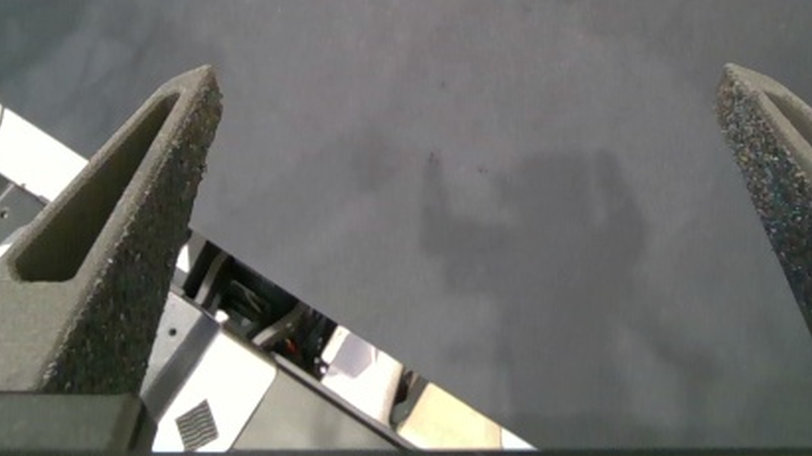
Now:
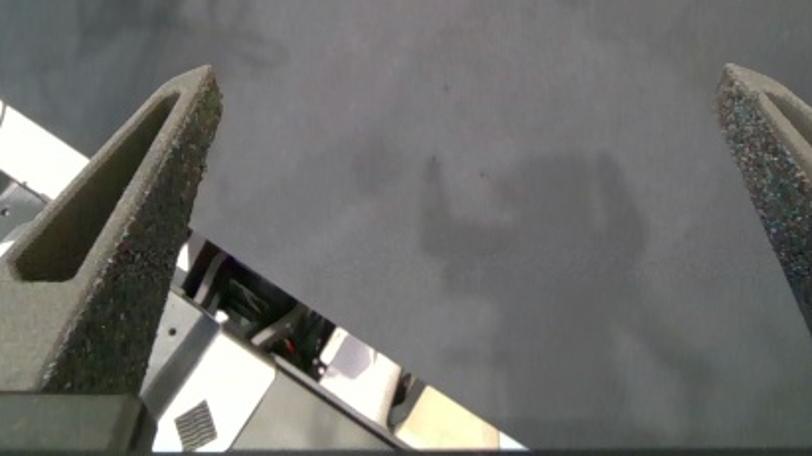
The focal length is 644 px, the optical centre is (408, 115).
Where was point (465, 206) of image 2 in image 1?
[464, 202]
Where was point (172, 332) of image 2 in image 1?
[173, 332]
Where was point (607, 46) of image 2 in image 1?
[604, 40]
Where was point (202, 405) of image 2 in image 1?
[203, 405]
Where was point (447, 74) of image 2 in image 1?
[444, 70]
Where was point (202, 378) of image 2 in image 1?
[203, 377]
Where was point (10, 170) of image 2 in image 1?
[9, 173]
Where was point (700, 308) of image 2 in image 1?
[700, 301]
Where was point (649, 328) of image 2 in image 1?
[649, 322]
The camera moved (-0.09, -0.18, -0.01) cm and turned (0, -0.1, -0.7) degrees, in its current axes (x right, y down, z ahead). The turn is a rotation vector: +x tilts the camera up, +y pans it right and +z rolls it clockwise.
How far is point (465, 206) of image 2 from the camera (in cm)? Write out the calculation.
Match in image 1: (464, 202)
Lens distortion: small
With the camera's turn undone = (464, 202) rotated by (0, 0.1, 0.7) degrees = (464, 203)
Shift in y = 203 - 206 = -3 px, too small to triangulate
Depth ~ 39.7 cm
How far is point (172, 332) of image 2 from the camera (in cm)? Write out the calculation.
Match in image 1: (173, 332)
Lens distortion: small
With the camera's turn undone = (173, 332) rotated by (0, 0.1, 0.7) degrees = (172, 329)
Shift in y = 329 - 332 = -3 px, too small to triangulate
Depth ~ 42.6 cm
